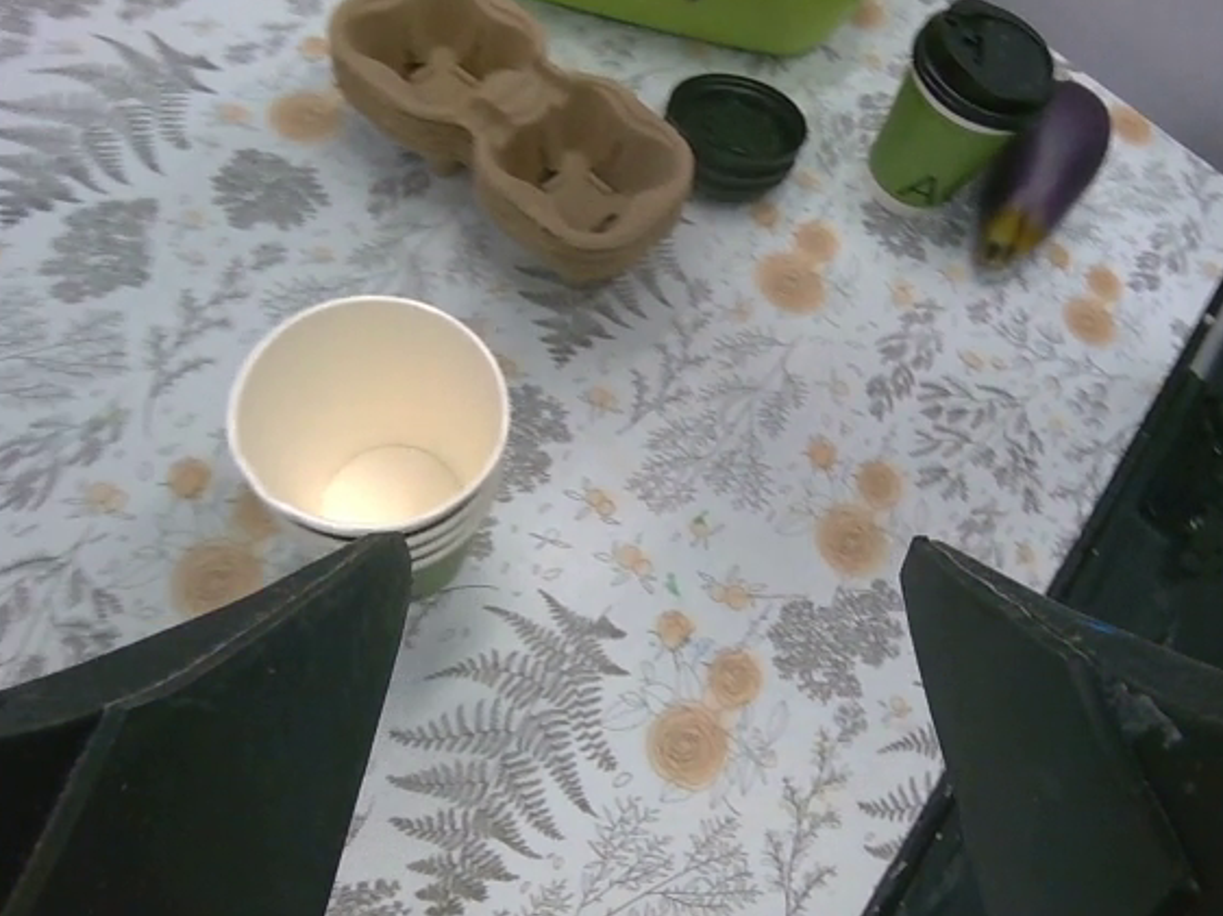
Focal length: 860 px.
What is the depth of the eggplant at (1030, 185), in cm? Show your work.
Physical span ≈ 13.0 cm
Opposite edges: (979, 253), (1098, 98)
Span in the image = √((1098 - 979)² + (253 - 98)²) = 195 px
Depth = focal length · physical span / span in the image = 860 · 13.0 / 195 = 57.3 cm
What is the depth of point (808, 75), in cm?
62.7
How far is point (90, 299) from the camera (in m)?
0.441
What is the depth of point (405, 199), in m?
0.508
